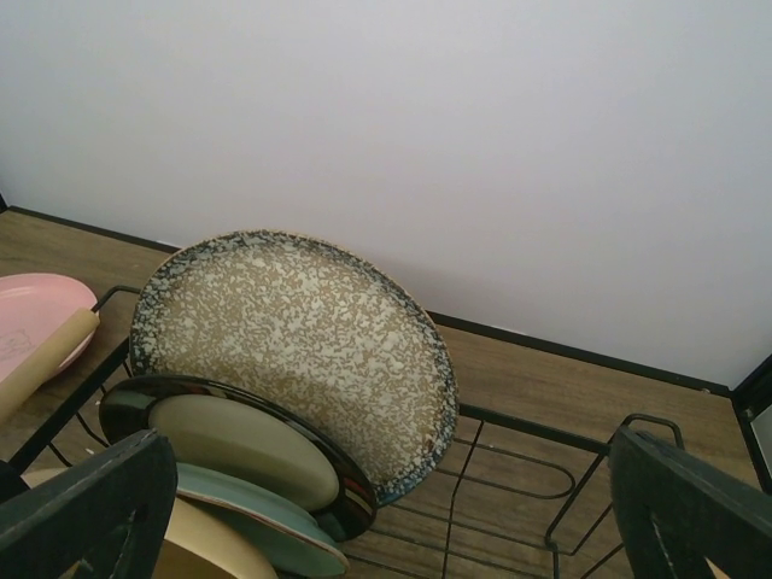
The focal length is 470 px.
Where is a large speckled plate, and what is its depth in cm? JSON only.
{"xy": [278, 314], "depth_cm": 36.1}
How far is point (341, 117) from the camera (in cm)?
53.2
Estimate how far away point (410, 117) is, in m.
0.514
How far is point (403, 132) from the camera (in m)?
0.527
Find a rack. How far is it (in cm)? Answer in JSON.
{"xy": [113, 364], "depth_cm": 37.8}
